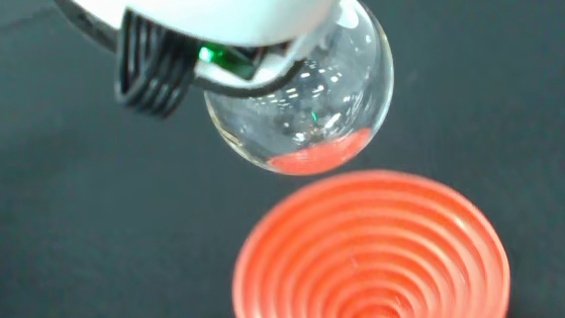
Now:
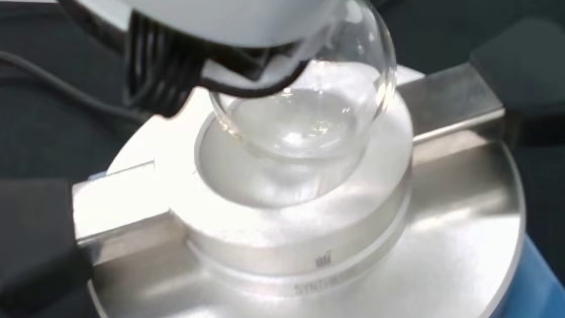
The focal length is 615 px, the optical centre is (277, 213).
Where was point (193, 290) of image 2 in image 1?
out of view
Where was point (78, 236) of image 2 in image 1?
out of view
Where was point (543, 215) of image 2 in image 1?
[7, 200]
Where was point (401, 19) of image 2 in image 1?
out of view
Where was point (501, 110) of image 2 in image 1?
out of view
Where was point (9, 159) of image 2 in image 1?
out of view
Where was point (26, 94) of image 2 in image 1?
out of view
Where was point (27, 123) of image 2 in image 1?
out of view
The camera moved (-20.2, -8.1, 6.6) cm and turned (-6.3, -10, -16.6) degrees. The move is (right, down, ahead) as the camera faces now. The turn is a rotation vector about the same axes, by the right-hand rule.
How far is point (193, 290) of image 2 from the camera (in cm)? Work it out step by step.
In image 1: out of view, so can't triangulate
Estimated depth ≈ 19.5 cm
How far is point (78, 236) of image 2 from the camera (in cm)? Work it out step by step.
In image 1: out of view, so can't triangulate
Estimated depth ≈ 18.6 cm
